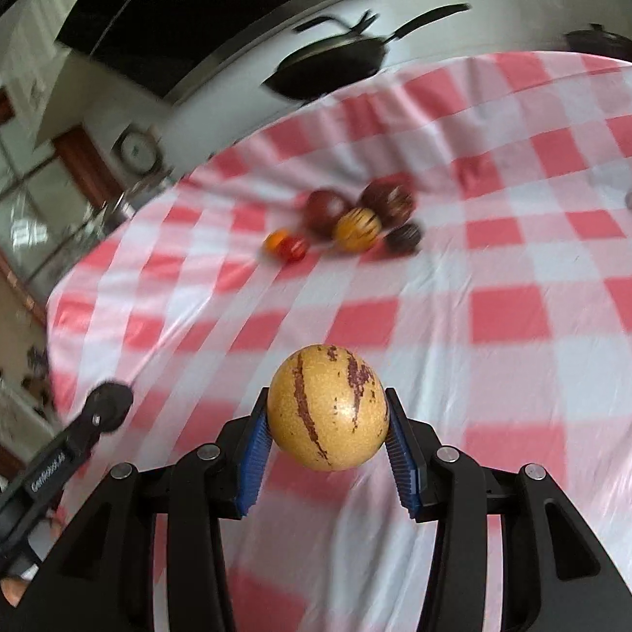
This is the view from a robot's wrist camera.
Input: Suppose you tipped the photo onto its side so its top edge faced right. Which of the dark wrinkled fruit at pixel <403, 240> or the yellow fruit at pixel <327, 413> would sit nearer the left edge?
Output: the yellow fruit
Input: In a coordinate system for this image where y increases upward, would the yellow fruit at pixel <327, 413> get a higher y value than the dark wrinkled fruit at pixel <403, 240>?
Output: no
